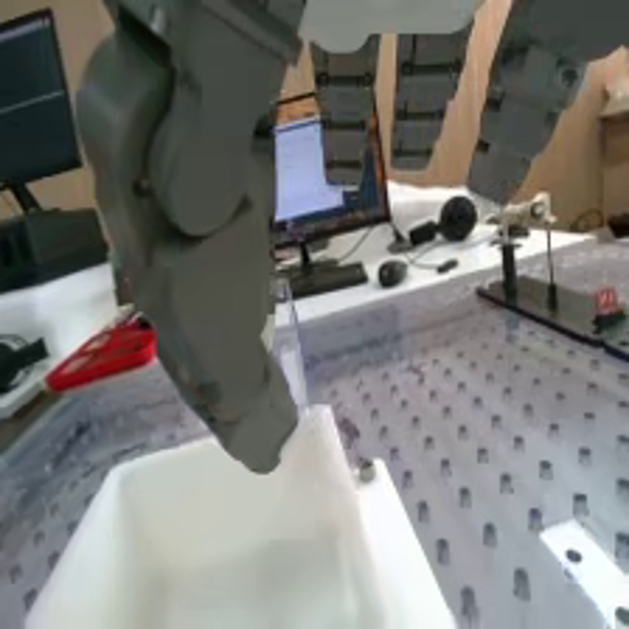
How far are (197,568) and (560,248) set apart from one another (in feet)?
2.981

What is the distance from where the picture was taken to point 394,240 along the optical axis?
1277 mm

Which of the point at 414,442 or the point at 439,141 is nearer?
the point at 414,442

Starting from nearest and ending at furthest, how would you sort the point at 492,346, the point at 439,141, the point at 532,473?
the point at 532,473 < the point at 492,346 < the point at 439,141

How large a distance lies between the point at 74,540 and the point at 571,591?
0.194m

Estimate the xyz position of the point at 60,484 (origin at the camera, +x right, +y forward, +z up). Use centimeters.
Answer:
(-20.6, 30.4, -10.3)

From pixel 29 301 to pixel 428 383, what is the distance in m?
0.990

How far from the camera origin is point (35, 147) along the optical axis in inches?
42.22

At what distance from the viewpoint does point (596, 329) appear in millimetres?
322

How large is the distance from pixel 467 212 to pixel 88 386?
3.270 feet

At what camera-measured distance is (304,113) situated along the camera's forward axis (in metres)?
1.101

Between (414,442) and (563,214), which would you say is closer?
(414,442)

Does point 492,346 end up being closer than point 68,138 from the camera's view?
Yes

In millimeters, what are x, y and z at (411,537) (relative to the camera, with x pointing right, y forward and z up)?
(43, 177, -78)

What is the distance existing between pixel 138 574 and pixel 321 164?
1025 mm

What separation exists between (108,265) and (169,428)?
1.108 m

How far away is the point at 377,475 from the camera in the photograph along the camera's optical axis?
0.729 ft

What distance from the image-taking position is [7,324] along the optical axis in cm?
92.6

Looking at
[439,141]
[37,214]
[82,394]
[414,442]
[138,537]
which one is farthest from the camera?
[439,141]

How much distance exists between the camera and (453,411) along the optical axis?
0.277m

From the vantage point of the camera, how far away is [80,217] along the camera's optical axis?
1157mm

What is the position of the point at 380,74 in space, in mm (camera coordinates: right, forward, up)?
(401, 2478, 1164)

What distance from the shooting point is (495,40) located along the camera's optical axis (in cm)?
262.8
